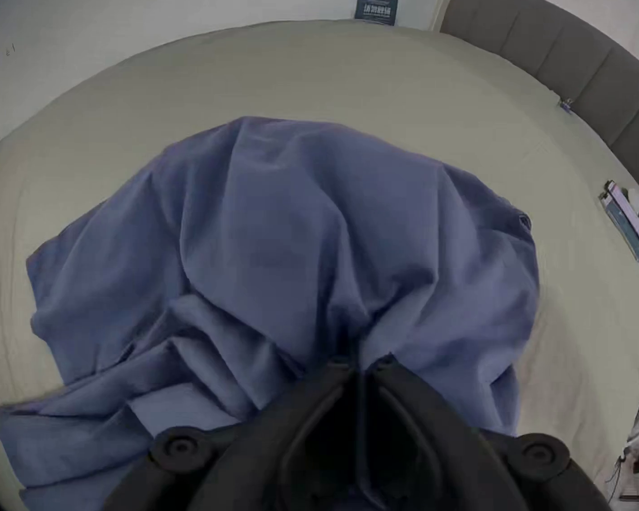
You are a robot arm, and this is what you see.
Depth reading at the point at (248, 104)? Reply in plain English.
The point at (248, 104) sits about 26.3 centimetres away.

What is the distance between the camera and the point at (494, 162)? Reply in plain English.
It's 24.2 centimetres away.

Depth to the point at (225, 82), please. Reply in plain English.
Approximately 29.8 centimetres.

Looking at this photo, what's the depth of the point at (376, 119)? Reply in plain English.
Around 25.9 centimetres.

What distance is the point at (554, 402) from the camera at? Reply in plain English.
Roughly 12.6 centimetres.

